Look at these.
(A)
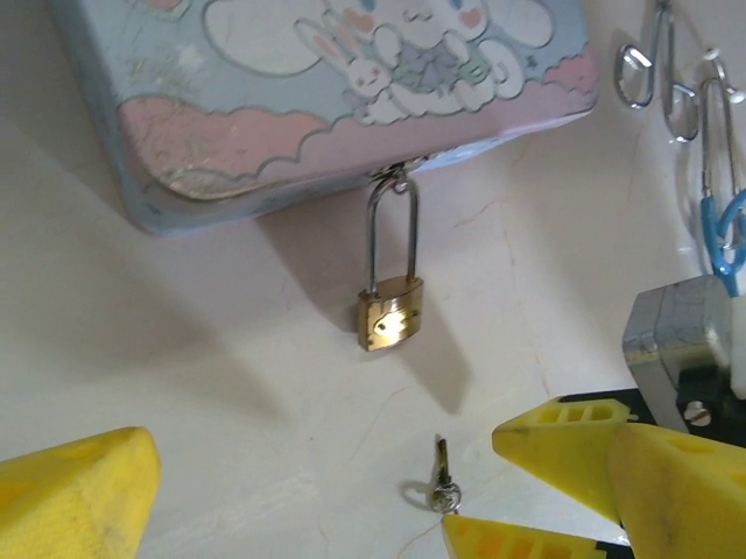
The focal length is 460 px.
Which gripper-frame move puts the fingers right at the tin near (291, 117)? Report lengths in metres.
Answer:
0.022m left, 0.059m up and 0.051m forward
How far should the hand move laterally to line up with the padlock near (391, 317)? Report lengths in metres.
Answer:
0.005m right
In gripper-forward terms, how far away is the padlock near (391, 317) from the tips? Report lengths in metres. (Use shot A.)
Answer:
0.095m
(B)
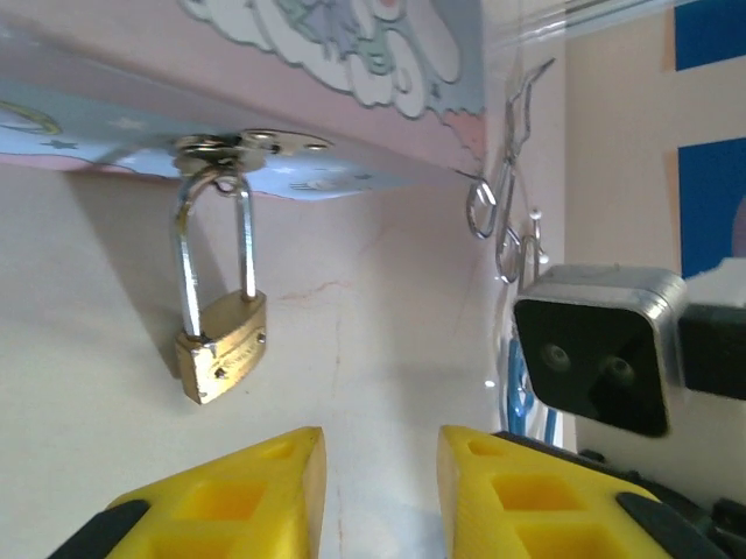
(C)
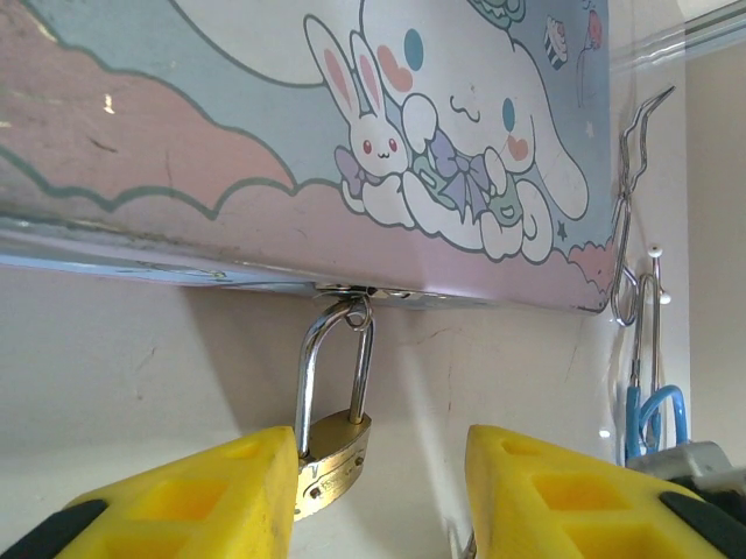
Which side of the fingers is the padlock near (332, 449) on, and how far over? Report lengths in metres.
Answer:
0.014m left
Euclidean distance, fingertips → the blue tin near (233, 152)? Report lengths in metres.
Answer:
0.065m
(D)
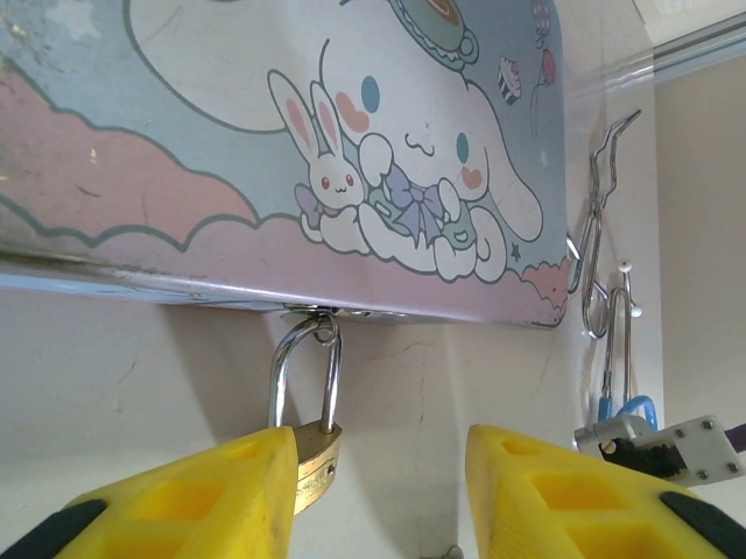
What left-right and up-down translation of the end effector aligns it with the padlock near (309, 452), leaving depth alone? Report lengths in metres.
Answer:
0.022m left and 0.040m down
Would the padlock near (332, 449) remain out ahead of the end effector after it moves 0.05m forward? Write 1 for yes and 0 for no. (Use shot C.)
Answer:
0
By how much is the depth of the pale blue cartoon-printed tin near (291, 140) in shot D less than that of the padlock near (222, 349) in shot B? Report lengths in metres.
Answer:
0.050m
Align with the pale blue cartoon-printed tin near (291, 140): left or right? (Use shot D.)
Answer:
left
